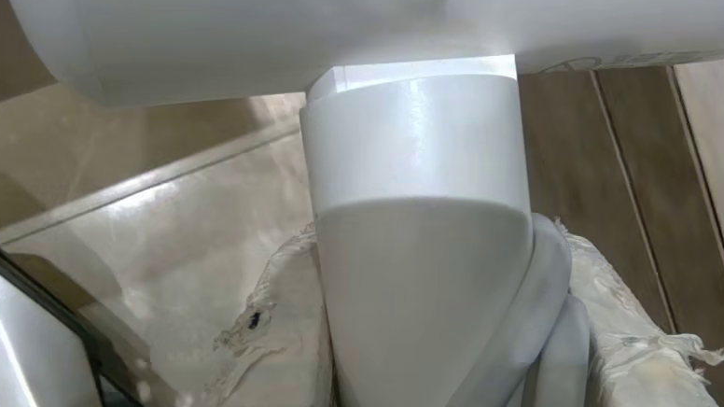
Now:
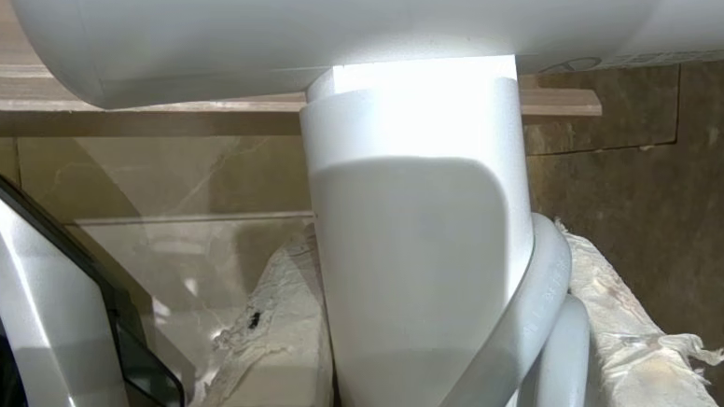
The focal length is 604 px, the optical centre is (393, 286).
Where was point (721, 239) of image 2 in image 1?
[599, 97]
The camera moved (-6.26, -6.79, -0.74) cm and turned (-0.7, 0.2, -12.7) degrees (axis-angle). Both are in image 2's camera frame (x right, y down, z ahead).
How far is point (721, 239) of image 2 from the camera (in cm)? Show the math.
In image 1: (599, 97)
Lens distortion: small
Corrected for the turn = (599, 97) rotated by (0.7, -0.2, 12.7) degrees = (635, 139)
Disparity in y = 139 - 239 = -100 px
Pixels from centre = 139 - 286 = -147 px
Depth = (focal length * move down - pixels from centre * move ahead) / disparity = (604 * (-6.79) - (-147) * (-0.74)) / (-100) = (-4101.16 - 108.78) / (-100) = -4209.94 / (-100) = 42.1 cm
